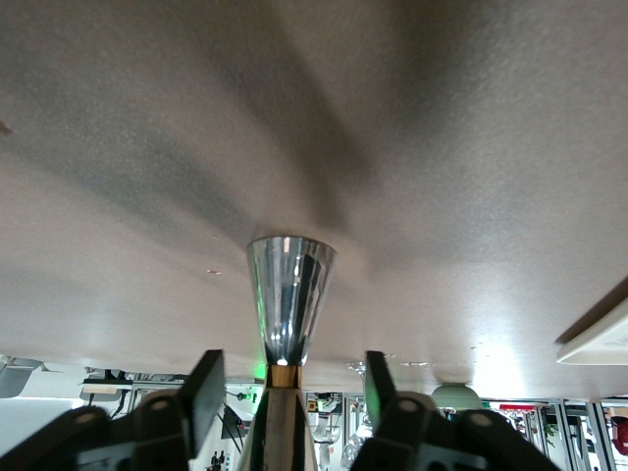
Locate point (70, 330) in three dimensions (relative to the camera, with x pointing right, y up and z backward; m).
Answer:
(-0.259, -0.095, -0.395)

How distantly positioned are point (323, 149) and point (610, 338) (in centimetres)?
33.3

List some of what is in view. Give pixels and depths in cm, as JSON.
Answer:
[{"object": "small metal jigger", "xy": [287, 290], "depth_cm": 15.2}]

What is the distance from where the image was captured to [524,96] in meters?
0.078

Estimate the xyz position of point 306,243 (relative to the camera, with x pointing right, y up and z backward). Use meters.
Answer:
(-0.004, -0.002, -0.152)

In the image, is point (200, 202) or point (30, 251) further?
point (30, 251)

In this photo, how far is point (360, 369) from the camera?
605 mm

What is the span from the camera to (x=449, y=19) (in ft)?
0.207

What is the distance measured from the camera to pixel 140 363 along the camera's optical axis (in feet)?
2.467

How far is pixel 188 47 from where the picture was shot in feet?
0.231

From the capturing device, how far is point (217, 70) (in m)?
0.075

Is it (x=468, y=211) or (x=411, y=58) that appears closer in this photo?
(x=411, y=58)

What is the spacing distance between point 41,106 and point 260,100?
0.051 m

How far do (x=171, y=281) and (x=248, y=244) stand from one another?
79 millimetres

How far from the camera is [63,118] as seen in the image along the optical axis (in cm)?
8.9

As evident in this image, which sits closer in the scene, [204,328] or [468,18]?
[468,18]

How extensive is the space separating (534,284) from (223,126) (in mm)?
176

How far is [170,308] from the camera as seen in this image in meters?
0.278
